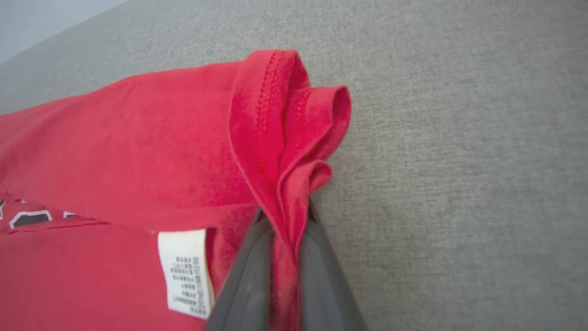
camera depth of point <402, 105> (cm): 11
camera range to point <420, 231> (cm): 9
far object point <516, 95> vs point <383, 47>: point <383, 47>
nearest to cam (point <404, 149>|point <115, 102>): point <404, 149>
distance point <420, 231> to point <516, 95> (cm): 8
